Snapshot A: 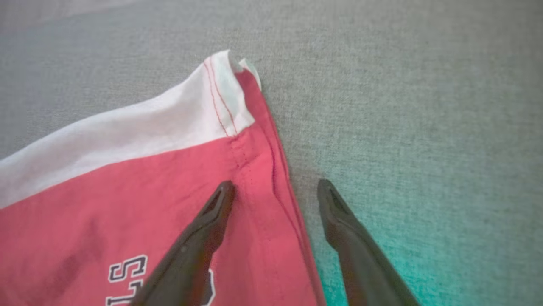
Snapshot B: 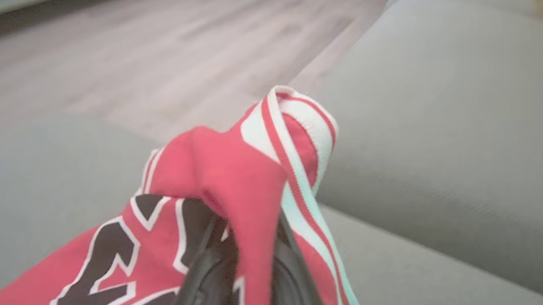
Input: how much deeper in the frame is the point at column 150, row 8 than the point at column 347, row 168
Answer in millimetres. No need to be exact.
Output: 1620
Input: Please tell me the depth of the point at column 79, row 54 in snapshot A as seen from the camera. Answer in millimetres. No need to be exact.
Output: 163
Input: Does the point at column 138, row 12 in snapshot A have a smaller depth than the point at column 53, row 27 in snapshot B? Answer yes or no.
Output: Yes.
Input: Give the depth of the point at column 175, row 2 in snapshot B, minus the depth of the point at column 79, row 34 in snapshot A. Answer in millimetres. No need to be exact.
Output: 2103
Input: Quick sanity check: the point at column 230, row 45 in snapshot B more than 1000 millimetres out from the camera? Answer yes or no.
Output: Yes.
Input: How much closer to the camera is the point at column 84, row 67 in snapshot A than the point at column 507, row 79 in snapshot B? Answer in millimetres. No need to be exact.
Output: 568
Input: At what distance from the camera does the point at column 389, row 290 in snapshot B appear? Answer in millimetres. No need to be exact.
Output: 308
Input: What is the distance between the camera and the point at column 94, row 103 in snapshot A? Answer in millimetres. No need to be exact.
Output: 149
